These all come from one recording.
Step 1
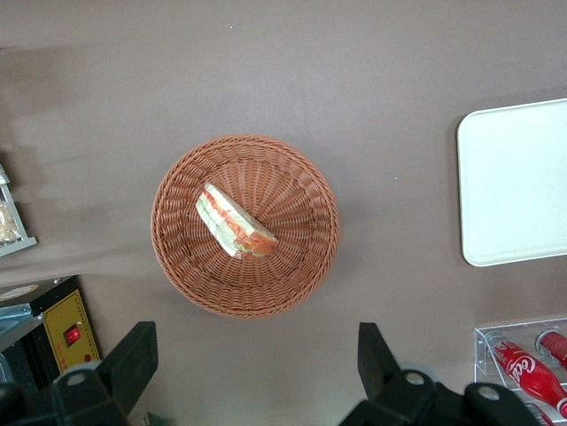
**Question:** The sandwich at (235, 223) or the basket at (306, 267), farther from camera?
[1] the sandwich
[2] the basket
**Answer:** [2]

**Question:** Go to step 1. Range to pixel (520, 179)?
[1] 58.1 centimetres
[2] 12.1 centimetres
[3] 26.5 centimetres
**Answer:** [1]

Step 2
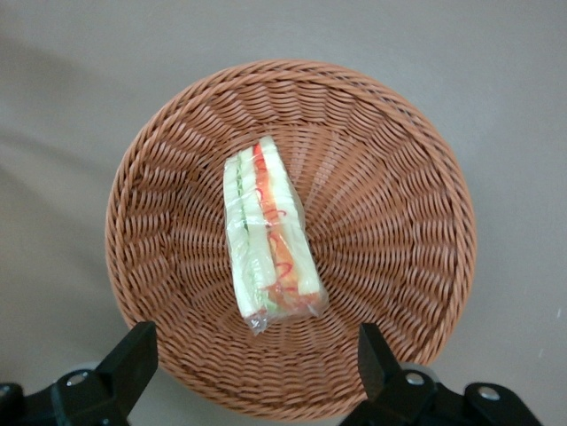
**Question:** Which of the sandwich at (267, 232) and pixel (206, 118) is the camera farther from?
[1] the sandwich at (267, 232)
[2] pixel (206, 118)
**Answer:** [2]

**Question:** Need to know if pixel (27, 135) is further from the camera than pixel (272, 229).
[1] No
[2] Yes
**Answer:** [2]

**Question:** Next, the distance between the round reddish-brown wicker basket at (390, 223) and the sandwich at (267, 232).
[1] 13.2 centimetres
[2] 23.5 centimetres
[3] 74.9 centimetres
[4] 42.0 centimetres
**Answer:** [1]

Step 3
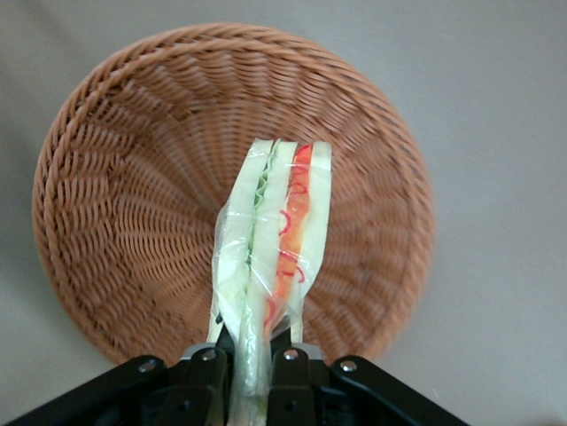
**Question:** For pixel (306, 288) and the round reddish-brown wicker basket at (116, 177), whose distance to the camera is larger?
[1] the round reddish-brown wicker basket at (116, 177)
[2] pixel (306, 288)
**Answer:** [1]

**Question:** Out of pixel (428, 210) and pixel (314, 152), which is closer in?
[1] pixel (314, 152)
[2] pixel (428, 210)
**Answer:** [1]

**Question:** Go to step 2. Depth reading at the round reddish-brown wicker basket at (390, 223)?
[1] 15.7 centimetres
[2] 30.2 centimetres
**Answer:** [2]

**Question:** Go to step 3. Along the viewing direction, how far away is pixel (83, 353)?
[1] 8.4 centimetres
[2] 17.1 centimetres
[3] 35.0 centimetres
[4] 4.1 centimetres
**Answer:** [3]

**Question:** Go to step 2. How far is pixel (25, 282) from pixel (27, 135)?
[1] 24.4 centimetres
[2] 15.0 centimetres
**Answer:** [2]

